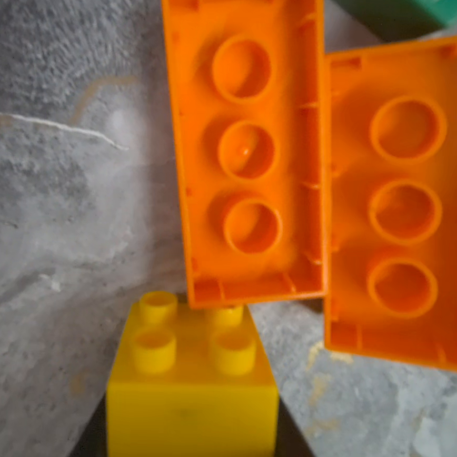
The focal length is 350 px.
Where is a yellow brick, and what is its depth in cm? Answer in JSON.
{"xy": [190, 395], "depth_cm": 6.6}
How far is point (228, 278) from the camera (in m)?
0.08
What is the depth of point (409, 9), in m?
0.07
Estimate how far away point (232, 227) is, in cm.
7.8
